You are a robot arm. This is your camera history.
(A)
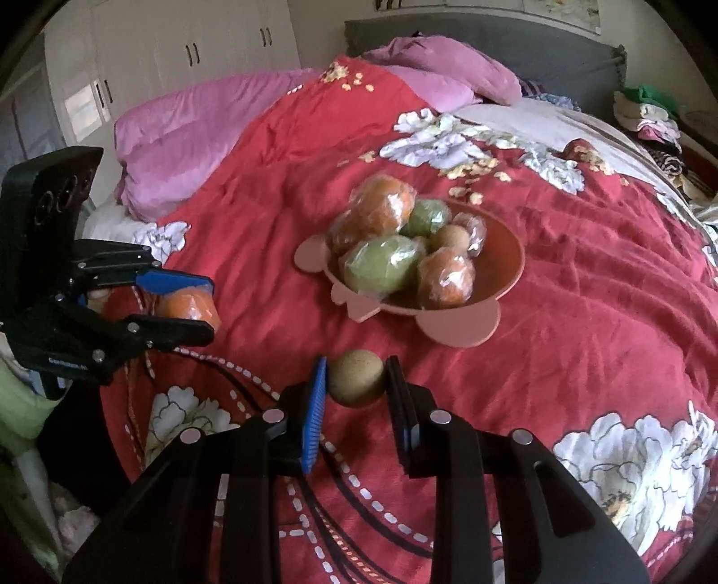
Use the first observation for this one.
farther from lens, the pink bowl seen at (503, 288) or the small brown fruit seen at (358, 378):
pink bowl
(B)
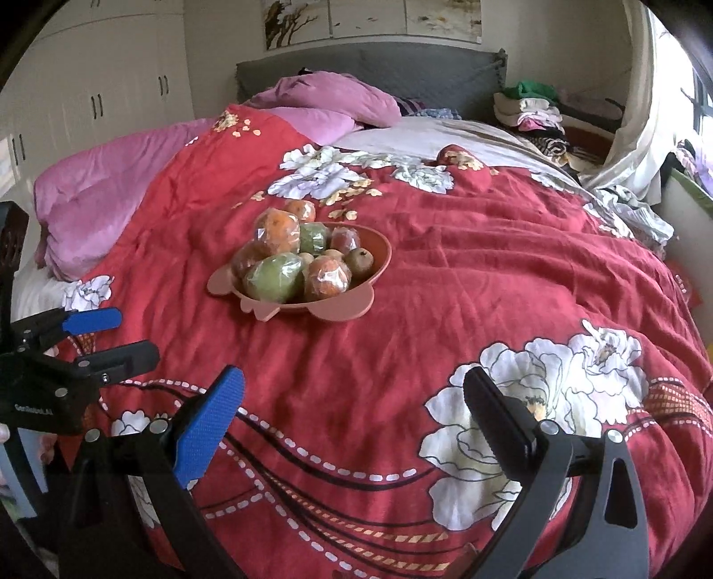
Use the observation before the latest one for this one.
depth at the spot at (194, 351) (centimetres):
18
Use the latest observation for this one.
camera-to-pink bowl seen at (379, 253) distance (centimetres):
24
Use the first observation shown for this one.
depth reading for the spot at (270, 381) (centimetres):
16
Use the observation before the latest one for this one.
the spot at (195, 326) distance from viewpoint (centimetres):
14
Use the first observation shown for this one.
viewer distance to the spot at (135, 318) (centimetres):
11
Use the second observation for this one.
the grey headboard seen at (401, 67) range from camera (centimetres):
141
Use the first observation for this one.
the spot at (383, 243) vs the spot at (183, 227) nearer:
spot at (383, 243)
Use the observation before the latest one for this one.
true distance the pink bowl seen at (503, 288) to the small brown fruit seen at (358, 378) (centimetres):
10
